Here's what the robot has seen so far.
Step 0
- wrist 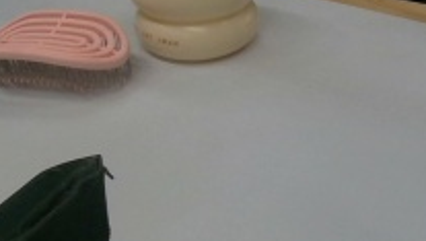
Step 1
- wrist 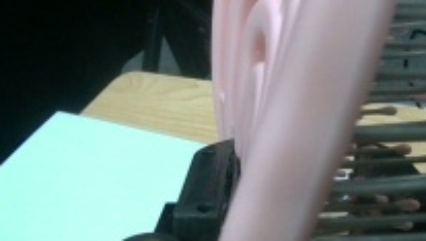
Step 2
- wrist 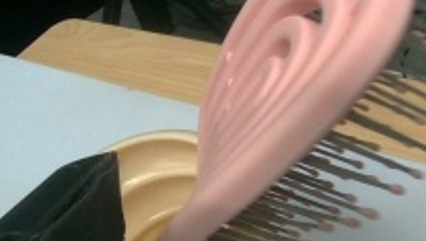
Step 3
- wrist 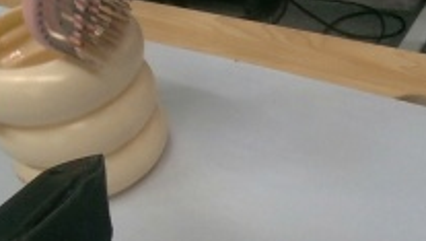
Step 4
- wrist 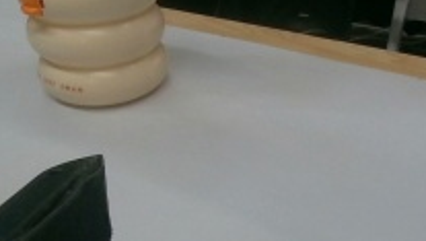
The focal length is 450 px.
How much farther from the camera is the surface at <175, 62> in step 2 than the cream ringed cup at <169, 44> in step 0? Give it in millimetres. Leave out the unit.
94
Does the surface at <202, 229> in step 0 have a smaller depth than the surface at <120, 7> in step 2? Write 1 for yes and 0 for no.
1
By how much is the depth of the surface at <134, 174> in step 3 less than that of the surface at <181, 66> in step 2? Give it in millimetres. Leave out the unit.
152
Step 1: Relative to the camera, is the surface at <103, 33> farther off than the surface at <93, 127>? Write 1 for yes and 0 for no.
1
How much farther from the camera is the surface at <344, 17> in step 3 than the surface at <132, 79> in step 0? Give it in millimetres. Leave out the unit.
1282
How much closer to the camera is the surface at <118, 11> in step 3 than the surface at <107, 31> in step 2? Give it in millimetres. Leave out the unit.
286
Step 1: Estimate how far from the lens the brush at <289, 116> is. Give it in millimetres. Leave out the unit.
47
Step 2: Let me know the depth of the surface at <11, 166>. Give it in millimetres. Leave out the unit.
367
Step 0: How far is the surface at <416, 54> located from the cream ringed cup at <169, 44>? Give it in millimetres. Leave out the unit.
194
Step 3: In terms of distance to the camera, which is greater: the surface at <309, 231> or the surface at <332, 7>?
surface at <332, 7>
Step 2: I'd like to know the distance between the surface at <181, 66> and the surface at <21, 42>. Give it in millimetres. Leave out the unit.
972
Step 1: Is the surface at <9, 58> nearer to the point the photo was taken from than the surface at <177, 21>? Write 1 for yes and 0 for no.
1
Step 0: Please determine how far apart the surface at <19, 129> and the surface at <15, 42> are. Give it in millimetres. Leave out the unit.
78
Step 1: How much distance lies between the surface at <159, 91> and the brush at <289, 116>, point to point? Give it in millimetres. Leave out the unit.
445
